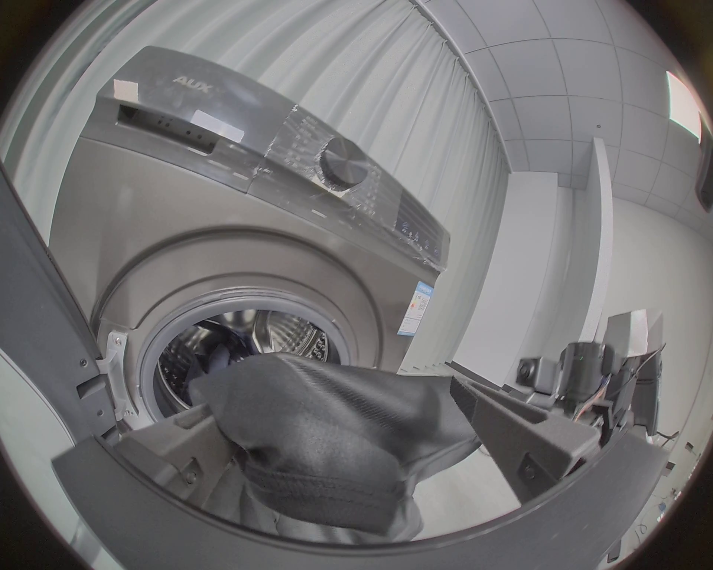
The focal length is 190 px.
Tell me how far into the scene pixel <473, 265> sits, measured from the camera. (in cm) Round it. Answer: 184 centimetres.
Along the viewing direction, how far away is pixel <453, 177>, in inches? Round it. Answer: 50 inches.
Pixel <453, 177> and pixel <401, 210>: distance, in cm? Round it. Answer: 138 centimetres.
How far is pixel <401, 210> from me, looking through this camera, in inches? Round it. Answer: 11 inches.
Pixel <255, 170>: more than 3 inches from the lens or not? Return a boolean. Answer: True
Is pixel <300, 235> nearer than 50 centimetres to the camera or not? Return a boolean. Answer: True
